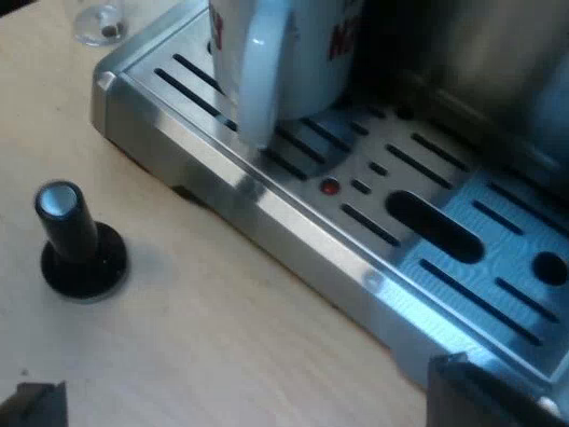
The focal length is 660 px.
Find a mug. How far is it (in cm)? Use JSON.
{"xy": [310, 54], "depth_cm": 32.8}
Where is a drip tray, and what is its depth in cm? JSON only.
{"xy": [235, 205], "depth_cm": 36.5}
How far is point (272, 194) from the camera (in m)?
0.35
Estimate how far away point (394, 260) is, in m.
0.33
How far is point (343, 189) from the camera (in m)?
0.35
